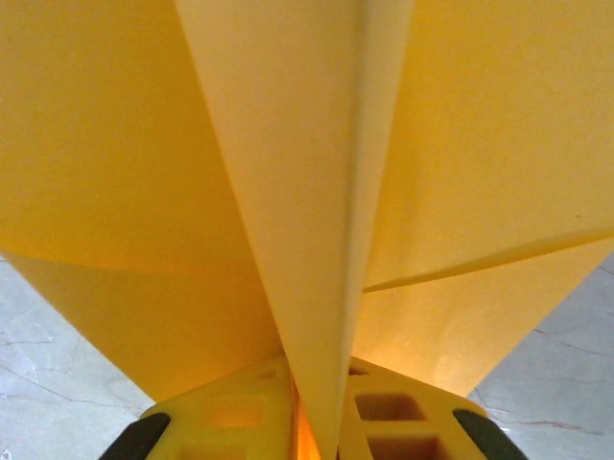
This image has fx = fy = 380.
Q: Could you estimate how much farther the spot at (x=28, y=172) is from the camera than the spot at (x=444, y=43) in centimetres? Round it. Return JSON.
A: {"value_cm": 2}
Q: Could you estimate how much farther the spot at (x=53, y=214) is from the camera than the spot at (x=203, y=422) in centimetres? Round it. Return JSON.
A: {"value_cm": 2}
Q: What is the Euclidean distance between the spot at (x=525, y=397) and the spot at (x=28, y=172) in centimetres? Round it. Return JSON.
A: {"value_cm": 12}
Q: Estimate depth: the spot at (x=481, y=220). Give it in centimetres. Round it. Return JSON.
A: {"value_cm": 7}
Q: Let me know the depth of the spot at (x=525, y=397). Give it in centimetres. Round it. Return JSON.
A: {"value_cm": 9}
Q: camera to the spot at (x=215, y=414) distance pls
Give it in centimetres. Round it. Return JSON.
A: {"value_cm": 7}
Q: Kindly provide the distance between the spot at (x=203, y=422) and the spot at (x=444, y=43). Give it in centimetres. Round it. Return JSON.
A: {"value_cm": 7}
